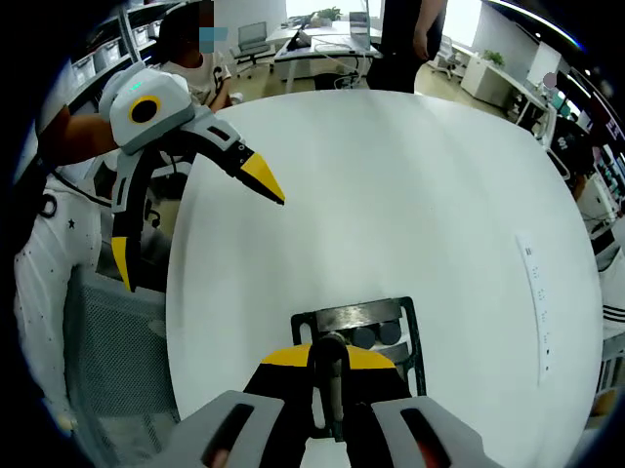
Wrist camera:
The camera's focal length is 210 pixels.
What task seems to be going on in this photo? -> A gripper seems to be picking up or placing a dark cylindrical part at a black-framed holder on the table.
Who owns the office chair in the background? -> Can't tell from the photo.
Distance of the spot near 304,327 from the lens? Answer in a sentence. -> I'd say 209 millimetres.
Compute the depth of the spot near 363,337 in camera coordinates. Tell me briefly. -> Approximately 149 millimetres.
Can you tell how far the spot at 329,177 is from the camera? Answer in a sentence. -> I'd estimate 288 millimetres.
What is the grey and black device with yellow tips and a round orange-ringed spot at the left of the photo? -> It is another gripper, with two jaws held open.
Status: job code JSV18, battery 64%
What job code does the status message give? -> JSV18
